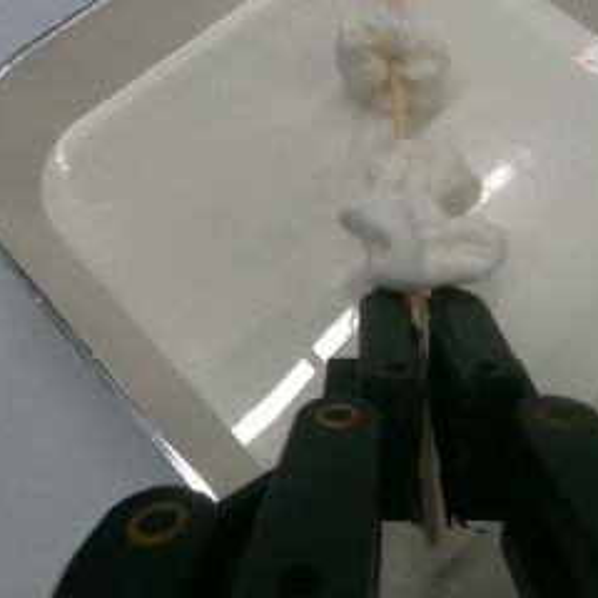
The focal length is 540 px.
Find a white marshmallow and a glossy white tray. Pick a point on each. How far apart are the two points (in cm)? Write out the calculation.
White marshmallow: pixel (382, 33), depth ~ 11.9 cm
Glossy white tray: pixel (168, 140), depth ~ 13.0 cm
Offset across the image ~ 5.5 cm
Depth offset = 13.0 - 11.9 = 1.1 cm
Distance = sqrt(offset across the image**2 + depth offset**2) = sqrt(5.5**2 + 1.1**2) = 5.6 cm
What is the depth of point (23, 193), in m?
0.120
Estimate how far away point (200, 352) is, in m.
0.114
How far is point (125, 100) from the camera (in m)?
0.133
